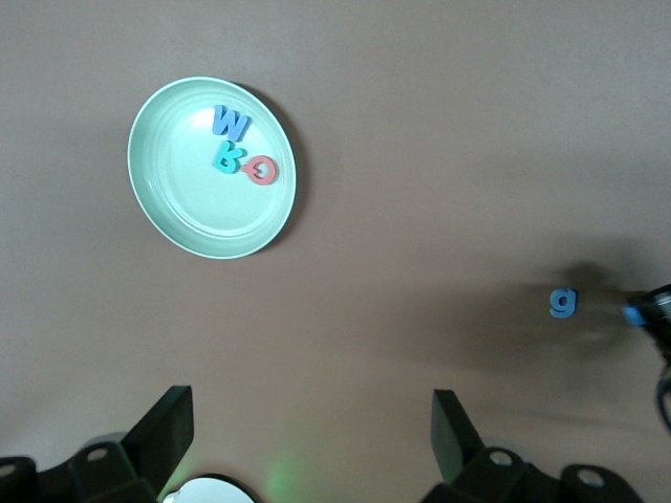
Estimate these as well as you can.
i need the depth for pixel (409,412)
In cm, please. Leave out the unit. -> 53.3
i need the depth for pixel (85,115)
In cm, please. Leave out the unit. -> 47.8
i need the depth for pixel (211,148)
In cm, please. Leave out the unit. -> 45.9
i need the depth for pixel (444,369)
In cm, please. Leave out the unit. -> 50.3
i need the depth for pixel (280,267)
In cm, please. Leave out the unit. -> 49.8
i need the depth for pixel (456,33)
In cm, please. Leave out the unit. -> 38.2
